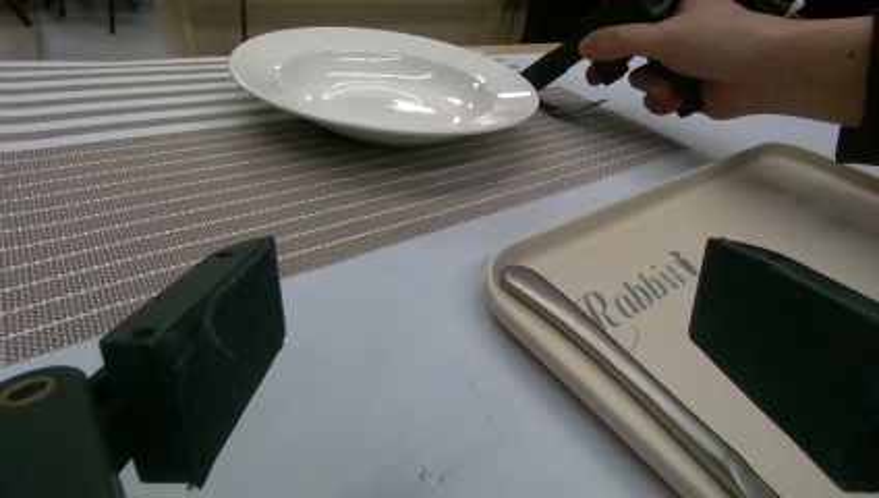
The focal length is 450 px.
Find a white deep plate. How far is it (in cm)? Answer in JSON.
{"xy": [399, 88], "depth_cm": 37.2}
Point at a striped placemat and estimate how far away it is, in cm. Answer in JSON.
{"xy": [160, 171], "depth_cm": 23.8}
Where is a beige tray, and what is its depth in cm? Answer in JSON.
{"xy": [776, 200], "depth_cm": 32.5}
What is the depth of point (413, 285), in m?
0.20
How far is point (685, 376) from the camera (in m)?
0.18
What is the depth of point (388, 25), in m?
1.63
